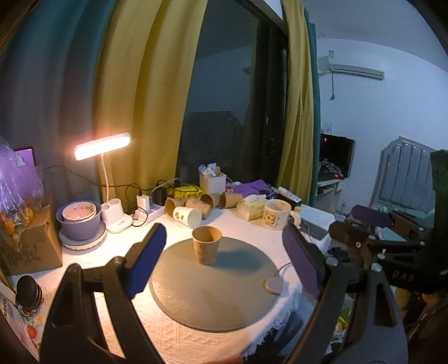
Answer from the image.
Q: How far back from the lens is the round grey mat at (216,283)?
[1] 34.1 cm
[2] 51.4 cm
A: 1
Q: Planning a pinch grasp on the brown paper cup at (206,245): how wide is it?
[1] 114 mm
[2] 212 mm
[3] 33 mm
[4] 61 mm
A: 4
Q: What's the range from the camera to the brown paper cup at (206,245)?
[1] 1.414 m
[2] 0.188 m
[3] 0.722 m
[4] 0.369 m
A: 4
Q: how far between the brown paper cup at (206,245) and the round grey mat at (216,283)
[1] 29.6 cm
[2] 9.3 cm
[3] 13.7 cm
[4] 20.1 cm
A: 2
